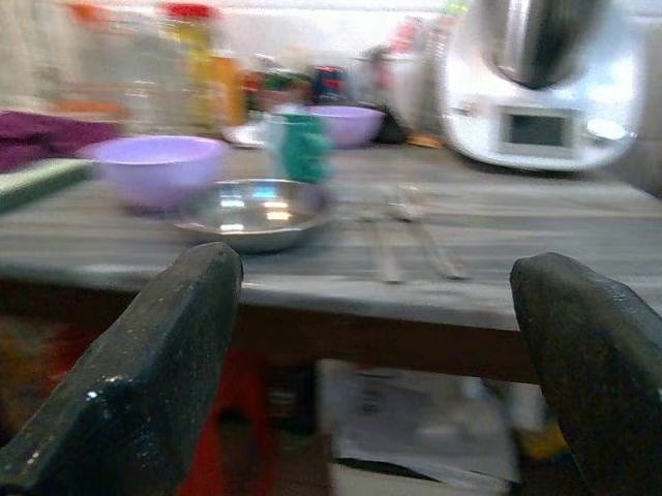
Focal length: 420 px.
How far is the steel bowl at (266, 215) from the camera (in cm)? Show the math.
Real span ≈ 15.3 cm
Edges: (179, 215), (330, 215)
Span in the image = 330 − 179 = 151 px
Depth = focal length × real span / span in the image = 420 × 15.3 / 151 = 42.6 cm
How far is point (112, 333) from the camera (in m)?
0.06
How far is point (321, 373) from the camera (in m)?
0.93
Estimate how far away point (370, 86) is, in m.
0.90
